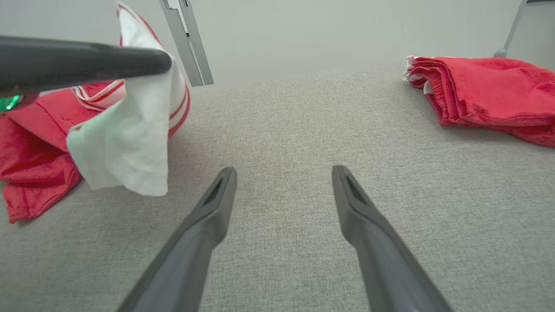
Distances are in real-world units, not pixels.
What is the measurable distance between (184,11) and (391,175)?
0.700 metres

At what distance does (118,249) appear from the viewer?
0.187 metres

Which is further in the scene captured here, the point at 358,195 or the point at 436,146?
the point at 436,146

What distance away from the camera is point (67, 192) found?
236mm

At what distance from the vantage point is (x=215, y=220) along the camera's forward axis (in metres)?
0.082

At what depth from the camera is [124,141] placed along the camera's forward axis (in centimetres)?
12.4

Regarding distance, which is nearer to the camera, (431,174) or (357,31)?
(431,174)

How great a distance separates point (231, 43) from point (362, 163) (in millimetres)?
631

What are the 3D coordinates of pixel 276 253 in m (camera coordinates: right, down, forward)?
(-0.001, 0.071, 0.173)

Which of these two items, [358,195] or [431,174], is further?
[431,174]

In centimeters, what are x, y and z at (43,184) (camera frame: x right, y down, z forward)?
(-22.8, 2.8, 22.3)

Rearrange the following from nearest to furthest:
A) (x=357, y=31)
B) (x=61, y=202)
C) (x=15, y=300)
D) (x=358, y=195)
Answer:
(x=358, y=195) < (x=15, y=300) < (x=61, y=202) < (x=357, y=31)

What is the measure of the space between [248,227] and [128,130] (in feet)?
0.366

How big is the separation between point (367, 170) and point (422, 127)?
9.7 centimetres

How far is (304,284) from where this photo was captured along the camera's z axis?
158 millimetres

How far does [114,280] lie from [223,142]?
16.0 cm

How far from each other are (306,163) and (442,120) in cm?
15.2

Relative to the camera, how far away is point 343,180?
0.315 feet

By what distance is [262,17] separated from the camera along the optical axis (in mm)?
669

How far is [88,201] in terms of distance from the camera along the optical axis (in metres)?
0.227

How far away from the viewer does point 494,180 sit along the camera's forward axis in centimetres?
19.8

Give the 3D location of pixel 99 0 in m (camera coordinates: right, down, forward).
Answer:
(-0.479, -0.418, 0.612)

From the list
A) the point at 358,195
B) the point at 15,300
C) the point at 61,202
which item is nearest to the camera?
the point at 358,195
